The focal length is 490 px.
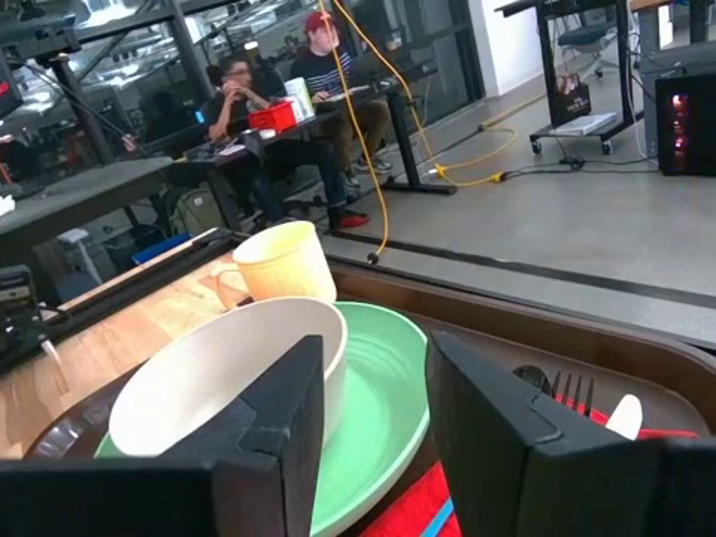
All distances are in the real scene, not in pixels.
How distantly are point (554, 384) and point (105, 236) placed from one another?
3.643 meters

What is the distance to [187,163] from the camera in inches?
99.51

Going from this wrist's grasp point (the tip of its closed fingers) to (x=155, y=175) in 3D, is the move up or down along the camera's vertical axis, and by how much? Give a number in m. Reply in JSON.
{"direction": "up", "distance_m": 0.230}

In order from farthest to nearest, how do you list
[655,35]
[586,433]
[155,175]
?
[655,35], [155,175], [586,433]

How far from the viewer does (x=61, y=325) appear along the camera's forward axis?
67.9 cm

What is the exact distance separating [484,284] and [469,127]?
273.0 centimetres

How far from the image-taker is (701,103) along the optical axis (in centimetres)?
227.1

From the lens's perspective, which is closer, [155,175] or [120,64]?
[155,175]

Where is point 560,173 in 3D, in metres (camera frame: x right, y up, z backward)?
(1.213, 0.571, -2.997)

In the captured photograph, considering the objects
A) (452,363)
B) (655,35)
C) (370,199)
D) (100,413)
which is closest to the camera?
(452,363)

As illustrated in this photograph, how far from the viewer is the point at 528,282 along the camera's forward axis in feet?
6.677

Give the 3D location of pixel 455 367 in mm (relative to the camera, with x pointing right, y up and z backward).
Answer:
(17, -17, -85)

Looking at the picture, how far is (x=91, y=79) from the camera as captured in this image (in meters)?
3.255

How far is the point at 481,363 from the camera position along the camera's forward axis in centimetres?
8.8

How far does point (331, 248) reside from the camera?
295.9 cm

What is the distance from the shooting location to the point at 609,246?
210.6 centimetres

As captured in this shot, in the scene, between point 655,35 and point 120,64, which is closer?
point 655,35

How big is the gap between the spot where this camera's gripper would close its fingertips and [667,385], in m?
0.271

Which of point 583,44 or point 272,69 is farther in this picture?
point 583,44

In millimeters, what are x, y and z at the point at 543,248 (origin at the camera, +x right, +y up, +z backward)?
(838, 91, -2251)

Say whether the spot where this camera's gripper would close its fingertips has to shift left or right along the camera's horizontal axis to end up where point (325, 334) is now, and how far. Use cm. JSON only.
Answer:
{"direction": "left", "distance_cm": 2.8}

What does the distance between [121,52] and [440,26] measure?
287.5cm

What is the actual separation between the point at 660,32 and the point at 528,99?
2.072 m

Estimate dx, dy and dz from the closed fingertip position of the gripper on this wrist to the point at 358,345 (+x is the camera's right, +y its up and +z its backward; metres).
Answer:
(-0.003, -0.046, -0.302)

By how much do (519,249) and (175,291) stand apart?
1887 millimetres

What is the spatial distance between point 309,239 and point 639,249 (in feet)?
6.352

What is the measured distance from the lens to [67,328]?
67.7cm
